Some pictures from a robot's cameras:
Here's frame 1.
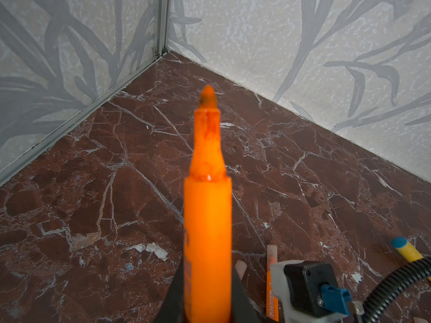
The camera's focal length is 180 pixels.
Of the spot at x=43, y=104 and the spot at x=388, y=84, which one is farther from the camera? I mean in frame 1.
The spot at x=388, y=84.
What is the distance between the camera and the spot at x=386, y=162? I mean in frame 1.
Approx. 55.5 cm.
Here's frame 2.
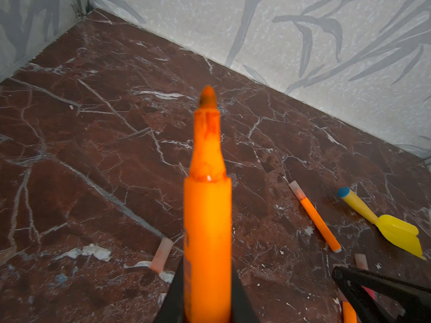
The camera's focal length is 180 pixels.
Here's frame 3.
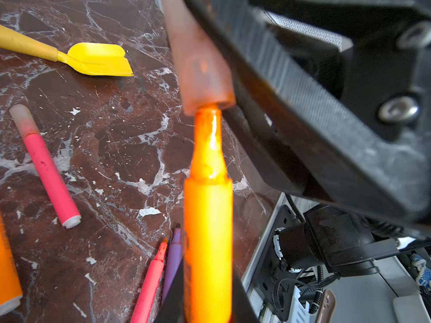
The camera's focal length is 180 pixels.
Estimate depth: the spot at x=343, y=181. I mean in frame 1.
Approx. 44.9 cm.
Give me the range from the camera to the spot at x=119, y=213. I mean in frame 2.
Approx. 23.6 cm.
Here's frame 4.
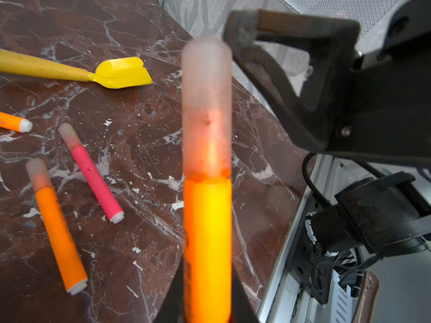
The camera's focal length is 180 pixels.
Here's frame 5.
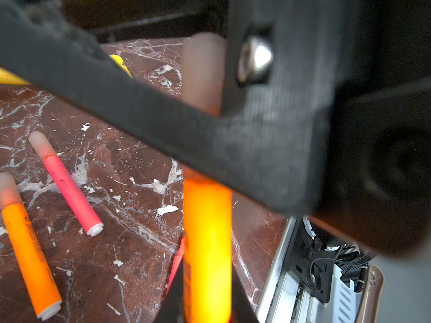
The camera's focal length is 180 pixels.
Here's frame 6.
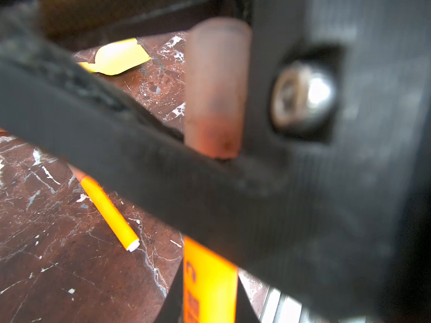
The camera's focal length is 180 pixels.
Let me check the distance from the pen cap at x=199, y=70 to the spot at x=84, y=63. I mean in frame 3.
Approx. 32.4 cm.
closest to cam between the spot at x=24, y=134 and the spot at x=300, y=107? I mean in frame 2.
The spot at x=24, y=134.
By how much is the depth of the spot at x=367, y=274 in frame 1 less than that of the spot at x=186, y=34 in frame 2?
15.1 cm.
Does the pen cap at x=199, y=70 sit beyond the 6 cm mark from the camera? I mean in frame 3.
No.
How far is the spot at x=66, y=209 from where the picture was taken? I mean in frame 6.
Approx. 20.0 cm.
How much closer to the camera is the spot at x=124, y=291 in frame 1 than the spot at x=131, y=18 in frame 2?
25.0 cm.
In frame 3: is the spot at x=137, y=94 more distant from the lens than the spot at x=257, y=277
Yes.
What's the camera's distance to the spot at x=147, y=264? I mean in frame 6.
Approx. 20.0 cm.
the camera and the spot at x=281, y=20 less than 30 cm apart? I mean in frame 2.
No.
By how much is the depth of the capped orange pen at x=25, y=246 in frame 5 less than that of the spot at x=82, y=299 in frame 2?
3.6 cm.
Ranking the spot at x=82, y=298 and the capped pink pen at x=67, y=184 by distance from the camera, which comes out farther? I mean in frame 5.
The capped pink pen at x=67, y=184.
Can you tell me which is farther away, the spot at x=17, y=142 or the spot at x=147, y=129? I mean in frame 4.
The spot at x=147, y=129.
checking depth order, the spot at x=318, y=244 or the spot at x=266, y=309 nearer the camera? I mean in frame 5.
The spot at x=266, y=309.
